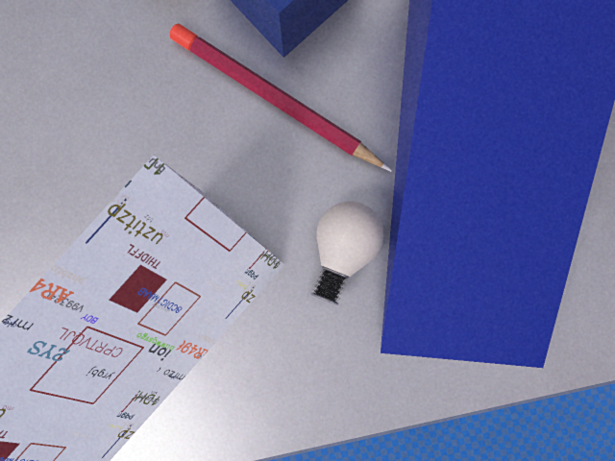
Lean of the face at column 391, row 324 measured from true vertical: 64 degrees
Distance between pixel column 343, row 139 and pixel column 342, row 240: 0.05 metres
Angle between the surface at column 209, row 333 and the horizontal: 61 degrees
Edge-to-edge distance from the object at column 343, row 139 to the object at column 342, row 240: 0.02 metres
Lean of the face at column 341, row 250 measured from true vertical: 58 degrees
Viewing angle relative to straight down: 4 degrees
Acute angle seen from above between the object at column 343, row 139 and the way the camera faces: 57 degrees
